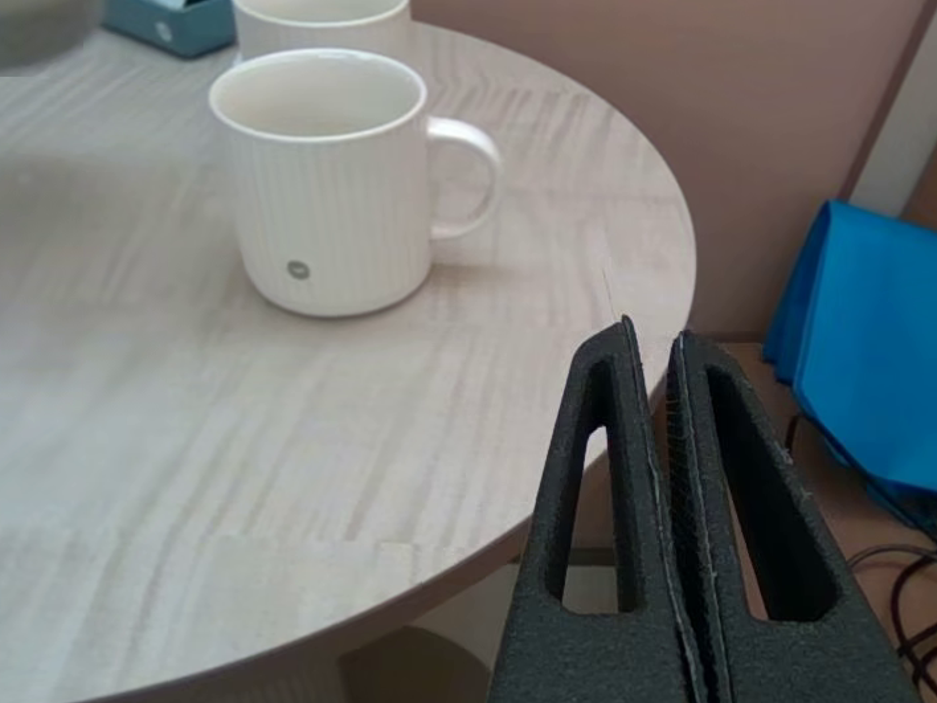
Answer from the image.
Question: How far should the jaws open to grab the cup at 354,170? Reply in plain English.
Answer: 11.9cm wide.

Question: So how far away from us is the handle in this picture? Reply in plain English.
Answer: The depth is 39.2cm.

Question: How far do you reckon the handle at 447,130 is from the cup at 354,170? Reply in plain English.
Answer: It's about 5.5cm.

Question: Let me know the depth of the cup at 354,170. Reply in plain English.
Answer: The depth is 35.9cm.

